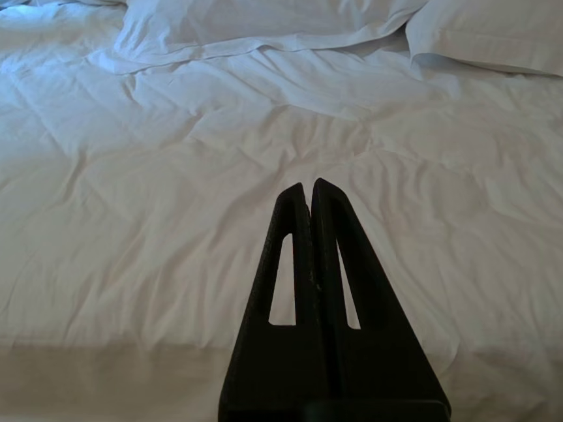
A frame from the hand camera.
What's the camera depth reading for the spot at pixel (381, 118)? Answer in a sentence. The camera is 71.8 cm from the spot at pixel (381, 118).
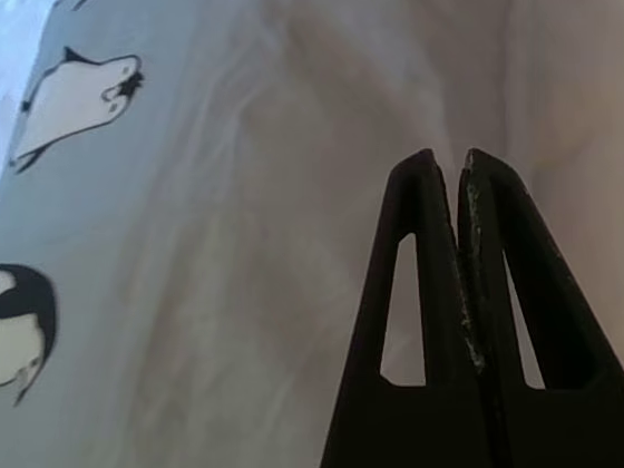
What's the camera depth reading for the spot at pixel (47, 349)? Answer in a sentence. The camera is 30.8 cm from the spot at pixel (47, 349).
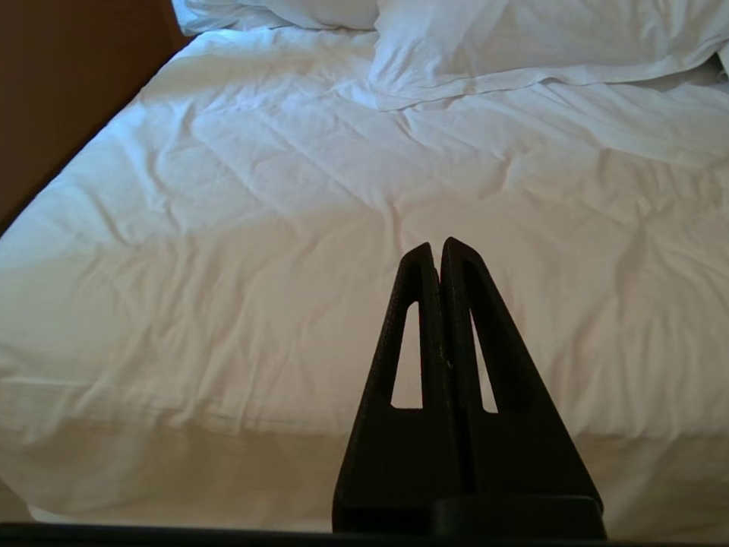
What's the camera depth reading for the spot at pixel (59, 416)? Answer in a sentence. The camera is 51.1 cm from the spot at pixel (59, 416).
